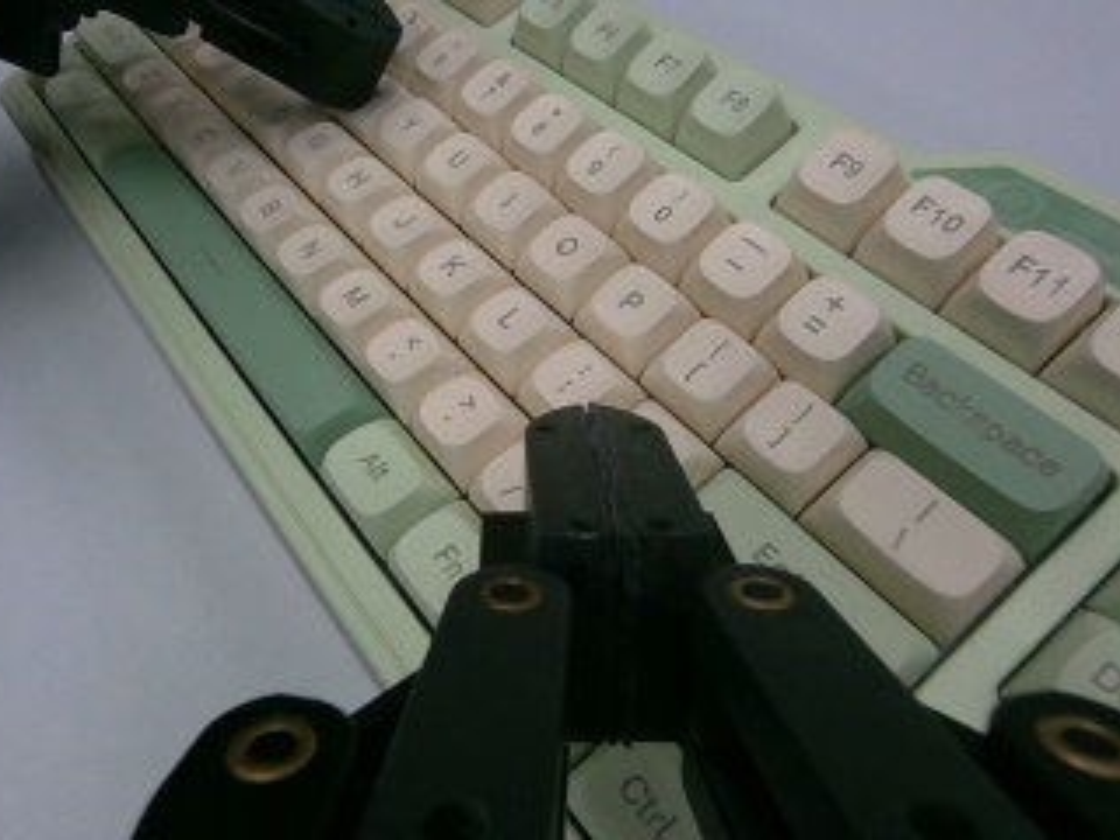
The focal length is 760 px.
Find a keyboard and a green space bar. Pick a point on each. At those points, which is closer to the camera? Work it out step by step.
Keyboard: pixel (936, 358), depth ~ 12.2 cm
Green space bar: pixel (316, 397), depth ~ 14.8 cm
Comparison: 12.2 < 14.8
Closer: keyboard
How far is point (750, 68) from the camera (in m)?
0.161
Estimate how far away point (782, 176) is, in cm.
15.4
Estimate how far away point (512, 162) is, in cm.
17.1
